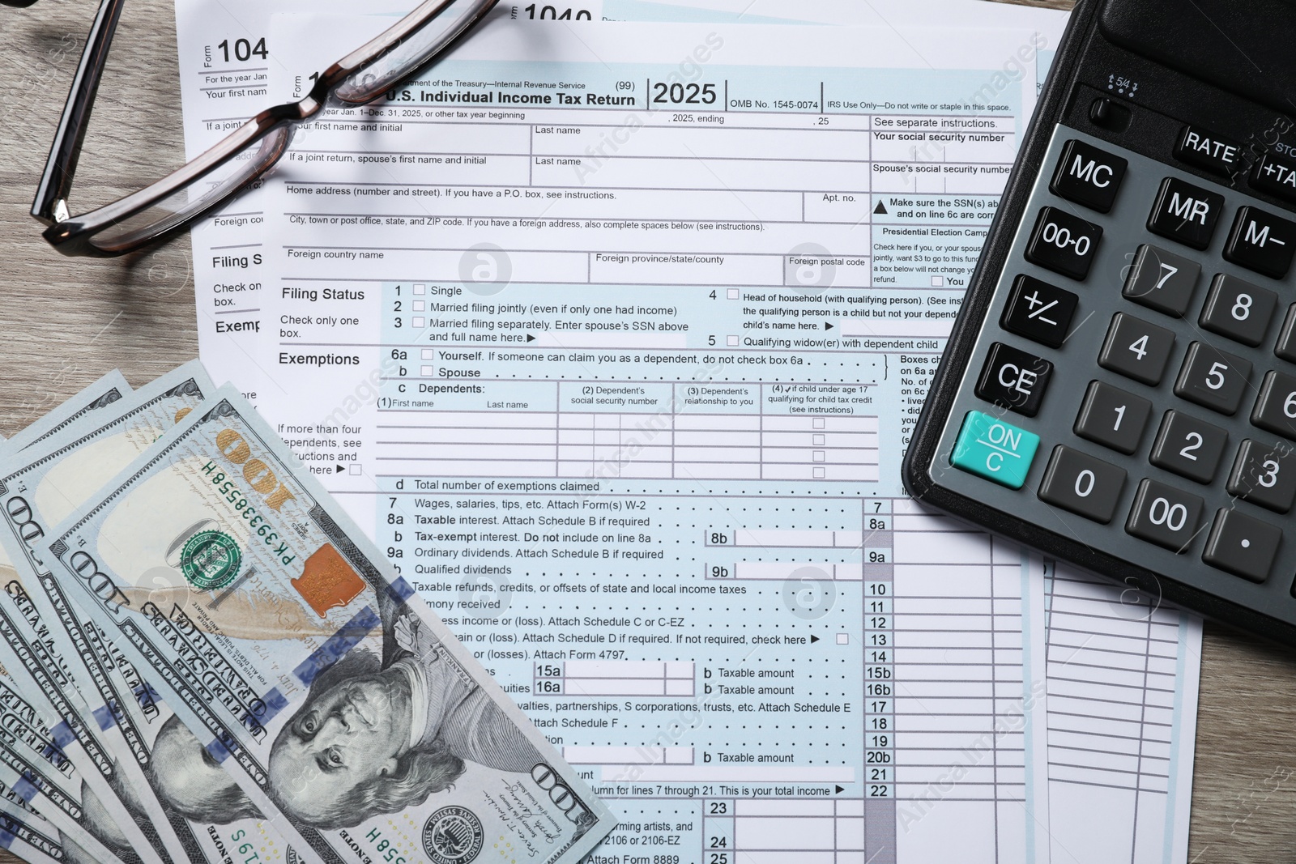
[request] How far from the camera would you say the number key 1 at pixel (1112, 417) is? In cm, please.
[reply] About 26.8 centimeters
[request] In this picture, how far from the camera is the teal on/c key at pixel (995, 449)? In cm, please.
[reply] About 26.9 centimeters
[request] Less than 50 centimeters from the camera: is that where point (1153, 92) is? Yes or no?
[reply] Yes
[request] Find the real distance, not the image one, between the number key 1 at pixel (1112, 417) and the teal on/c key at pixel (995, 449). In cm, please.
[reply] About 3.2 centimeters
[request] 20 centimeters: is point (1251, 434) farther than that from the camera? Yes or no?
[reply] Yes
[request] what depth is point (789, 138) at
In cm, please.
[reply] About 29.2 centimeters
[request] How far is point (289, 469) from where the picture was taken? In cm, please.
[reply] About 28.1 centimeters
